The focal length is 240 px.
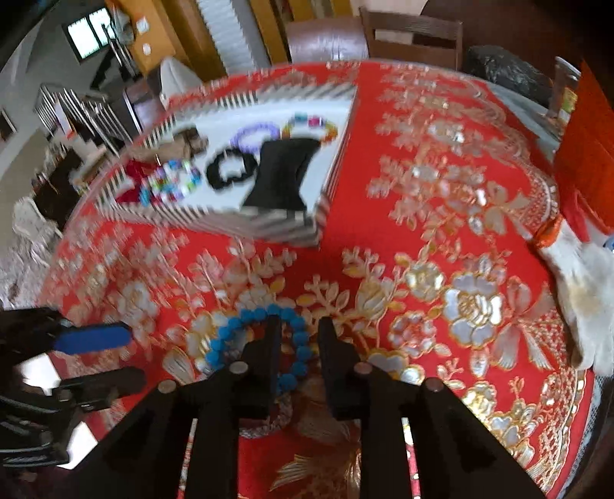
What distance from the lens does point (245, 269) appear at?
169 mm

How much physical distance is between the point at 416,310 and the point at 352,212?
8.7 cm

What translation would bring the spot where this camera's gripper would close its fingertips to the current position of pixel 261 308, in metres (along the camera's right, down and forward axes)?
(-0.023, -0.008, 0.017)

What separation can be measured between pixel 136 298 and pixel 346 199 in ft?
0.681

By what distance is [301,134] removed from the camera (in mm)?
239

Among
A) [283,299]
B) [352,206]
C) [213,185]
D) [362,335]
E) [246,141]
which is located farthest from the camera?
[246,141]

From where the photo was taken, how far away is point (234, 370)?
0.073m

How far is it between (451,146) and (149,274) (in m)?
0.335

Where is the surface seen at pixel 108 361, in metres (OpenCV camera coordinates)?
(-0.178, 0.093, 0.155)

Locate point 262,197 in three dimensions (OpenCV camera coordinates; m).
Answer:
(-0.024, -0.046, 0.161)

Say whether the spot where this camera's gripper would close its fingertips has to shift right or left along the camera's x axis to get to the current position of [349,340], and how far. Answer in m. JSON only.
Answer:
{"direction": "right", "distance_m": 0.029}

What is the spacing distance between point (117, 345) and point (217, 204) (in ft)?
0.501

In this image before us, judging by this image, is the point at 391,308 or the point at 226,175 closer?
the point at 391,308

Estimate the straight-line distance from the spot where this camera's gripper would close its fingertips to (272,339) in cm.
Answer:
3.6

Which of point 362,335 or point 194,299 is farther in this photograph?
point 194,299

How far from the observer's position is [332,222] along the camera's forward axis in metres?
0.173

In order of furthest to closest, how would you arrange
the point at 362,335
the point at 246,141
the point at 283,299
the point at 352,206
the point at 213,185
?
the point at 246,141, the point at 213,185, the point at 352,206, the point at 283,299, the point at 362,335

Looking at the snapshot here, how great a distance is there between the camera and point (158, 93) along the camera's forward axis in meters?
0.768

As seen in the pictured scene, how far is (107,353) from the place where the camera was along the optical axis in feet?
0.522

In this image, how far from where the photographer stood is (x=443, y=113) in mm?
226

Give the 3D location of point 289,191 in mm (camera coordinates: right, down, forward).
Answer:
(-5, -48, 154)

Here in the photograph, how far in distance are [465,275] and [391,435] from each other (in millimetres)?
126

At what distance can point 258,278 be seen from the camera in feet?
0.535

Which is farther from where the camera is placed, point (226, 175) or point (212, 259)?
point (226, 175)

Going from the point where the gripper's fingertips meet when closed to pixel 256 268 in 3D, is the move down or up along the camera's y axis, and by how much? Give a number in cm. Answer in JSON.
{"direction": "up", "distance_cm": 3.2}

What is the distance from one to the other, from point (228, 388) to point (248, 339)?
0.077 metres

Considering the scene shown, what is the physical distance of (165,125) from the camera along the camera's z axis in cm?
31.9
